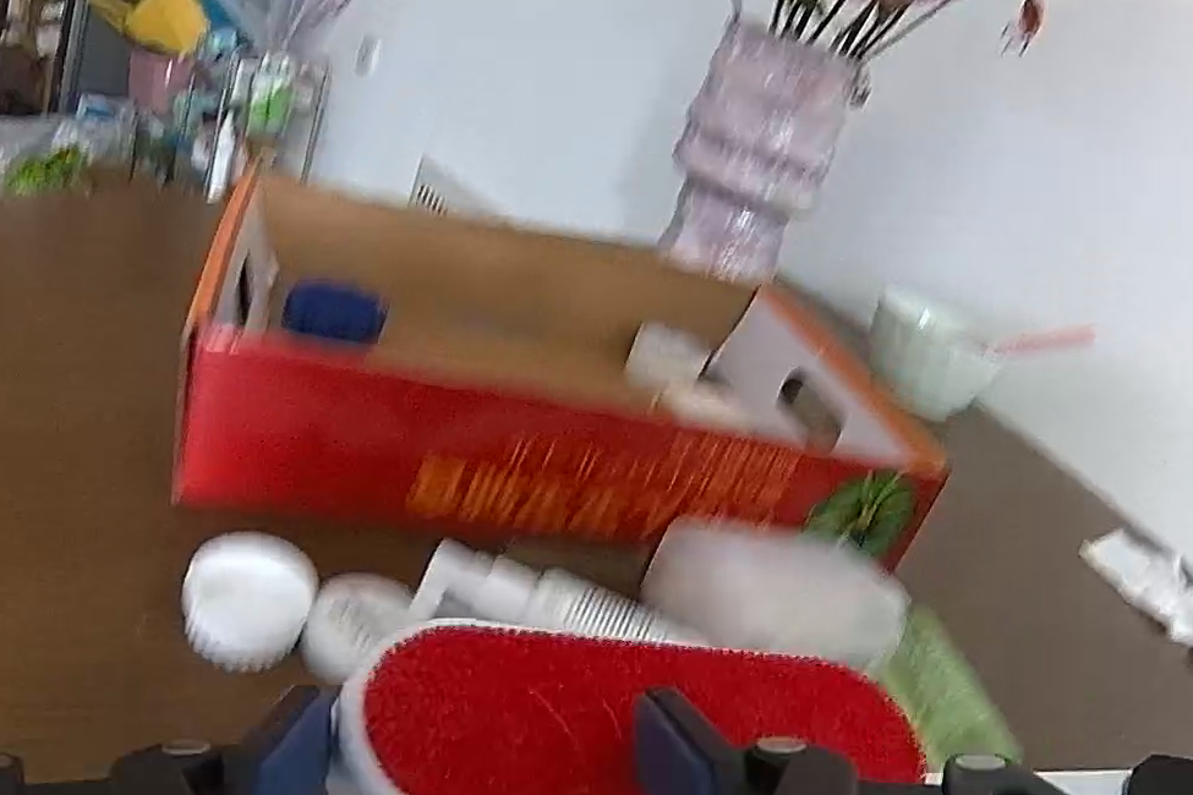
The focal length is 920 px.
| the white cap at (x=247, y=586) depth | 27.9 cm |
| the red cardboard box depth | 32.6 cm |
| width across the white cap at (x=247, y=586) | 4.0 cm |
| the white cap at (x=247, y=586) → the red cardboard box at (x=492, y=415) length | 10.6 cm |
